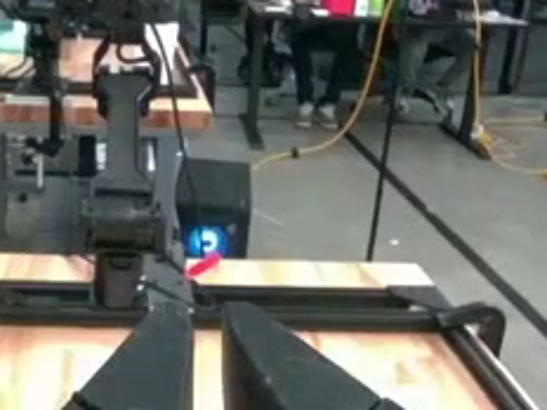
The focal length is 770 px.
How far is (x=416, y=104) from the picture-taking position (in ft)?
16.32

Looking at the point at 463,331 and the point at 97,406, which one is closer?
the point at 97,406

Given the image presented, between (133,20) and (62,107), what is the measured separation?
119.2 cm

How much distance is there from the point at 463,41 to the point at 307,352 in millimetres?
4602

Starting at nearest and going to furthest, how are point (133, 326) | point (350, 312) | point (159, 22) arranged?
point (159, 22) → point (133, 326) → point (350, 312)

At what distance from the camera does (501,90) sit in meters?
4.97

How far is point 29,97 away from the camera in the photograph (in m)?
1.71

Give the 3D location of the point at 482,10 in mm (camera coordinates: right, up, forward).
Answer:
(1121, 1070, 4455)

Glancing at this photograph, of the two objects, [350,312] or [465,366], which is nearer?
[465,366]

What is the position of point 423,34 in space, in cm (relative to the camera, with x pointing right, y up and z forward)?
(80.0, 94.0, 440.8)

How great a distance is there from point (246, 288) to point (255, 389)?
82.9 centimetres

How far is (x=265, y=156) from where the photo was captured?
4.02 m

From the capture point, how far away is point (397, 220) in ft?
11.20

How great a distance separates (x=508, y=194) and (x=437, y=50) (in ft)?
3.68

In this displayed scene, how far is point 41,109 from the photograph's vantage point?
166.9cm

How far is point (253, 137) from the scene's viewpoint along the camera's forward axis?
4202 millimetres

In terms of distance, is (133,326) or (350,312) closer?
(133,326)

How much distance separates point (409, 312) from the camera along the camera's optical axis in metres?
0.90

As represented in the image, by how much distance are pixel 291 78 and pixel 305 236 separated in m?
1.72

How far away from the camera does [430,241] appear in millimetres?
3225

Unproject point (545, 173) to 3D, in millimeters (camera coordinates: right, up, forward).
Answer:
(1378, 163, 4219)

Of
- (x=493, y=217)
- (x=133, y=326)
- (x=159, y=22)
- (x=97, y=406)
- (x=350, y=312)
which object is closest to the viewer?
(x=97, y=406)

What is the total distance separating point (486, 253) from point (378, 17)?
152.2 centimetres
